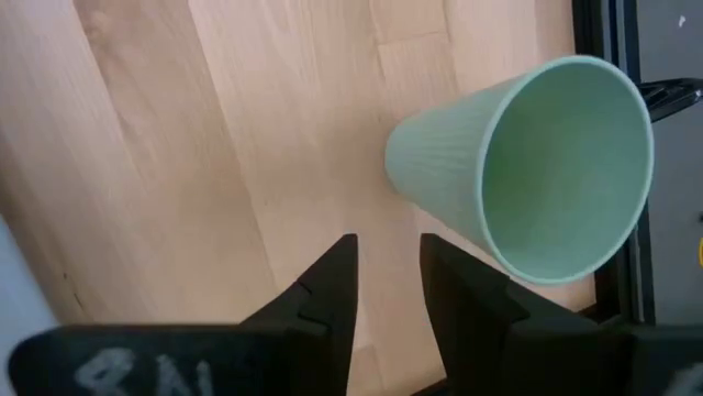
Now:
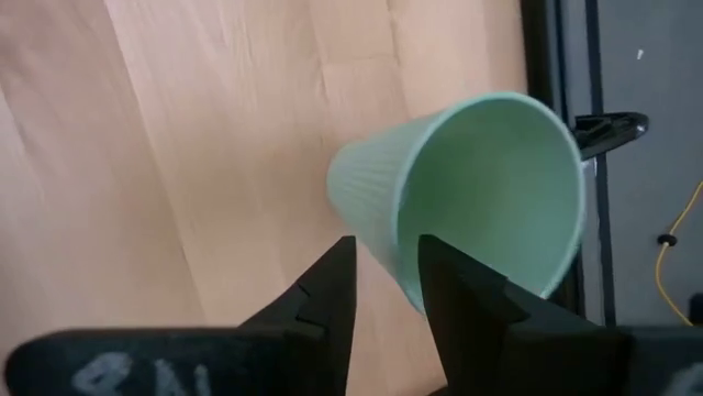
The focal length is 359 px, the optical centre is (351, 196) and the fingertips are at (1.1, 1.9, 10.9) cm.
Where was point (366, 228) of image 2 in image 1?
[442, 204]
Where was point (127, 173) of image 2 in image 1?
[208, 155]
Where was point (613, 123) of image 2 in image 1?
[667, 90]
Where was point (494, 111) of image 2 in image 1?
[569, 77]
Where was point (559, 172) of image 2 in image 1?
[631, 142]
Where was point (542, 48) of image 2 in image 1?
[591, 17]
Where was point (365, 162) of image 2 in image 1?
[432, 133]
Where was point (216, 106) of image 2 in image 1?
[284, 87]
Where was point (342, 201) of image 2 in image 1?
[404, 177]
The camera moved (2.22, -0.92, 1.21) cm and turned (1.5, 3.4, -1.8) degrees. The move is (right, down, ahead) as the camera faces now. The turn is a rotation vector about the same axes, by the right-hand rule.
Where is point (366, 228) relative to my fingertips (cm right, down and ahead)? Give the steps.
Same point in image 1: (442, 204)
Lens distortion: small
Corrected for the turn = (442, 204) rotated by (-1.5, -3.4, 1.8) degrees = (419, 216)
Shift in x = 419 − 366 = 53 px
Pixels from centre = 419 − 351 = 68 px
Depth = (focal length × move right − pixels from centre × move ahead) / shift = (359 × 2.22 − 68 × 1.21) / 53 = (796.98 − 82.28) / 53 = 714.7 / 53 = 13.5 cm
Right of the camera = (x − centre x) × depth / focal length = (366 − 351) × 13.5 / 359 = 0.6 cm
Down from the camera = (y − centre y) × depth / focal length = (228 − 196) × 13.5 / 359 = 1.2 cm
Offset = (right, down, depth) − fingertips = (0.6, 1.2, 13.5) − (1.1, 1.9, 10.9) = (-0.5, -0.7, 2.6) cm
Between the fingers? no
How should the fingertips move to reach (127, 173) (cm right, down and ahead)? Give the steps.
Same point in image 1: (208, 155)
Lens distortion: small
Corrected for the turn = (208, 155) rotated by (-1.5, -3.4, 1.8) degrees = (184, 159)
Shift in x = 184 − 127 = 57 px
Pixels from centre = 184 − 351 = -167 px
Depth = (focal length × move right − pixels from centre × move ahead) / shift = (359 × 2.22 − (-167) × 1.21) / 57 = (796.98 − (-202.07)) / 57 = 999.05 / 57 = 17.5 cm
Right of the camera = (x − centre x) × depth / focal length = (127 − 351) × 17.5 / 359 = -10.9 cm
Down from the camera = (y − centre y) × depth / focal length = (173 − 196) × 17.5 / 359 = -1.1 cm
Offset = (right, down, depth) − fingertips = (-10.9, -1.1, 17.5) − (1.1, 1.9, 10.9) = (-12.0, -3.0, 6.6) cm
Between the fingers? no
